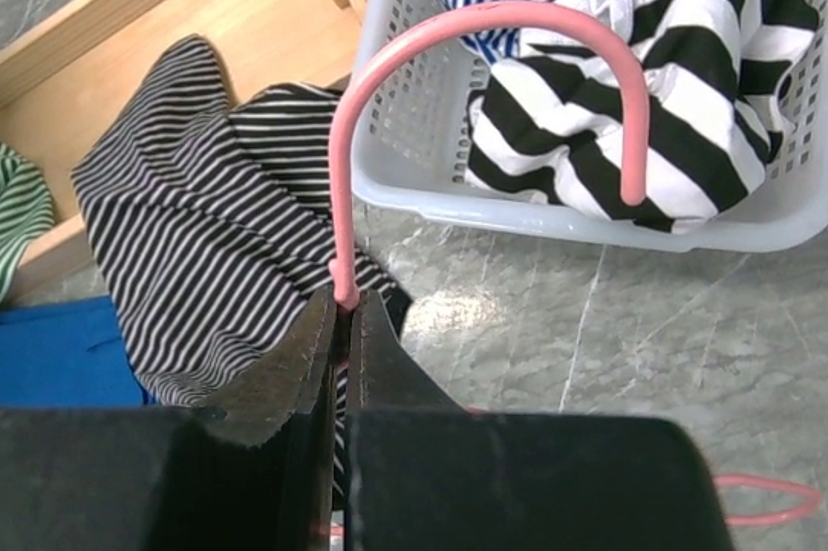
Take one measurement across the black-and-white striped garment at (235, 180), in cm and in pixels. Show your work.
True span ≈ 24.2 cm
Edge pixels: (122, 330), (307, 86)
Span in pixels = √((307 − 122)² + (330 − 86)²) = 306 px
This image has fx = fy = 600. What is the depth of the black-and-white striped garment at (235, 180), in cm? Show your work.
Distance = focal length × true span / span in pixels = 600 × 24.2 / 306 = 47.5 cm
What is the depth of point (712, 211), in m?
0.274
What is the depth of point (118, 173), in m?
0.478
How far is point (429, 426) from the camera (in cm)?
3.3
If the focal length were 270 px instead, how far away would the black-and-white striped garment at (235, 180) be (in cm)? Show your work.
Distance = focal length × true span / span in pixels = 270 × 24.2 / 306 = 21.4 cm
